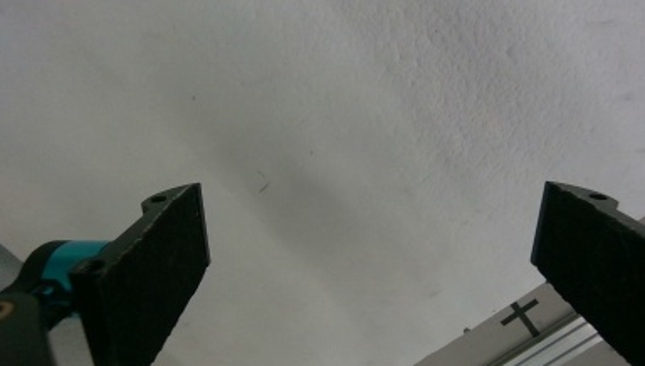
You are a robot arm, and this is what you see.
[request] Give the depth of pixel (x=247, y=284) relative to the camera. Report lengths in cm.
[reply] 15.1 cm
[request] Work out how far pixel (x=461, y=306) is from the camera's viewpoint. Report lengths in cm.
[reply] 15.4 cm
[request] What's farther from the viewpoint: pixel (x=467, y=98) or pixel (x=262, y=331)?
[reply] Pixel (x=262, y=331)
[request] Is pixel (x=9, y=29) in excess of 5 cm from the lens? Yes or no?
[reply] Yes
